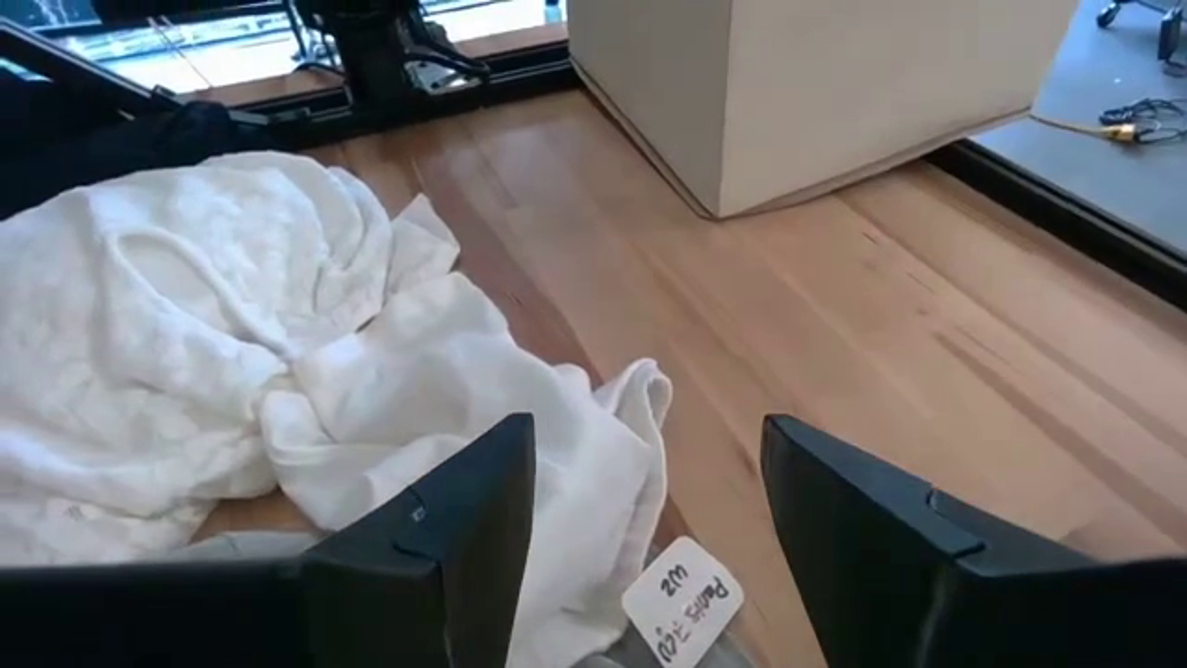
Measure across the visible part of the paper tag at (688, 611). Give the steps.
True span ~ 3.4 cm
Endpoints: (646, 572), (716, 637)
Apparent span = sqrt((716 - 646)**2 + (637 - 572)**2) = 96 px
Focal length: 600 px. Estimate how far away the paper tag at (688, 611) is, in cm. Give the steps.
Depth = focal length * true span / apparent span = 600 * 3.4 / 96 = 21.2 cm
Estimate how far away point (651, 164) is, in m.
0.473
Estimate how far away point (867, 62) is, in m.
0.368
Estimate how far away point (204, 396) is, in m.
0.265
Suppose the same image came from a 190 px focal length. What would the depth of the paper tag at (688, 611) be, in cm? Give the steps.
Depth = focal length * true span / apparent span = 190 * 3.4 / 96 = 6.7 cm
